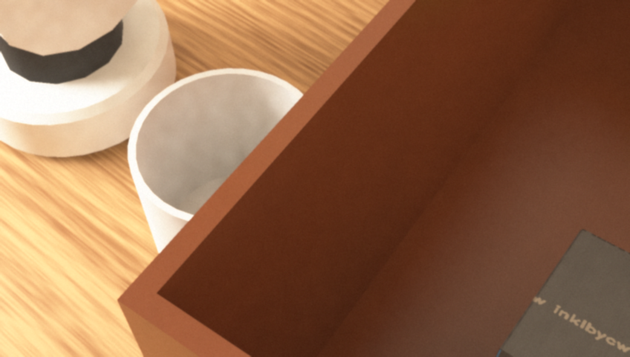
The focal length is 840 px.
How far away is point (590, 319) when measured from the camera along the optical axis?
29.3cm

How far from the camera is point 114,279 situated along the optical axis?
1.330 feet

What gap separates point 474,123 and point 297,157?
19.6cm

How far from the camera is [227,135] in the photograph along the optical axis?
0.41m

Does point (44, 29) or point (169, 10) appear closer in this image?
point (44, 29)

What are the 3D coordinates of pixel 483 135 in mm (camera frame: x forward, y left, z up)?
(446, -89, 23)

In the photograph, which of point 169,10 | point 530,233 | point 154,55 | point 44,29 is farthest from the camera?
point 169,10

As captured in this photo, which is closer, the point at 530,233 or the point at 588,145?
the point at 530,233

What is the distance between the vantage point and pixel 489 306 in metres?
0.39

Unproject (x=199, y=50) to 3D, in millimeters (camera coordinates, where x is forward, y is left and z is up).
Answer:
(490, 67, 74)

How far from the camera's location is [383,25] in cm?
26.2

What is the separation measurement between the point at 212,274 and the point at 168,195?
179 mm

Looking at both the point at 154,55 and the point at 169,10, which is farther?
the point at 169,10

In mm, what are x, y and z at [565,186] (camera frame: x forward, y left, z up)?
(427, -127, -4)

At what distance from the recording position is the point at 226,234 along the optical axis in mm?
230

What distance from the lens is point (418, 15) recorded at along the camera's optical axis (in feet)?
0.91

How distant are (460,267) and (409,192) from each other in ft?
0.17

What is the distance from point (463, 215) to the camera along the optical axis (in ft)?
1.37

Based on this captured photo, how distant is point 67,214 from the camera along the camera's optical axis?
0.43 metres

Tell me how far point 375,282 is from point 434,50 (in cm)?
13.1

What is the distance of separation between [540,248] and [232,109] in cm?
16.1

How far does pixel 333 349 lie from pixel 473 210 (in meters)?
0.10

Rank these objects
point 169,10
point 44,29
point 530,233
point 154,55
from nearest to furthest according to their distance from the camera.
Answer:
1. point 44,29
2. point 530,233
3. point 154,55
4. point 169,10
